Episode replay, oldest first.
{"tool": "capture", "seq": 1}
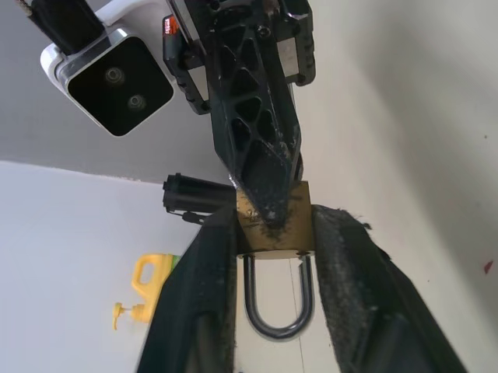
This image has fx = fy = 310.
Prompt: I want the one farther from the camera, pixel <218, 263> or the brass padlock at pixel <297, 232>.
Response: The brass padlock at pixel <297, 232> is the farther one.

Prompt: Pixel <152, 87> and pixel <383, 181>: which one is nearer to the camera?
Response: The nearer one is pixel <152, 87>.

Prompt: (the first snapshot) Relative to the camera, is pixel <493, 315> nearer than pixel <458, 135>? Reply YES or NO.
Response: YES

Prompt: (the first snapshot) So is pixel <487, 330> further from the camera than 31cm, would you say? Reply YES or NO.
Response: NO

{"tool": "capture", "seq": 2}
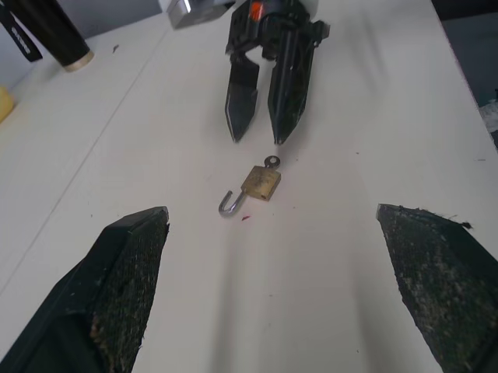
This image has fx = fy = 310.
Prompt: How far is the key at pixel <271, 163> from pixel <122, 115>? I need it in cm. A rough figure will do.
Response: About 24cm, straight-line.

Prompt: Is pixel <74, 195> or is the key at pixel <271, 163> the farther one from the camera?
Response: My answer is pixel <74, 195>.

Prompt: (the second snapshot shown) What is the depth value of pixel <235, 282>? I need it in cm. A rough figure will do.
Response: Roughly 19cm.

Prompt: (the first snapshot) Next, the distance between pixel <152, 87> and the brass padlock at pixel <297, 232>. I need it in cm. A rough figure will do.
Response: I get 10cm.

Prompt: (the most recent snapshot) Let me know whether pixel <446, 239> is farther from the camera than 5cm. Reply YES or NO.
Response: YES

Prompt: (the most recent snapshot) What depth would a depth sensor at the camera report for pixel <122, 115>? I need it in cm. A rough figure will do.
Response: 39cm or so.

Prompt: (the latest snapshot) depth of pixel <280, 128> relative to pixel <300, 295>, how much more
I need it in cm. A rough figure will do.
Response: Roughly 3cm.

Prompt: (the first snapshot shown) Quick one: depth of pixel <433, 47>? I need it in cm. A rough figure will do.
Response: Maybe 18cm.

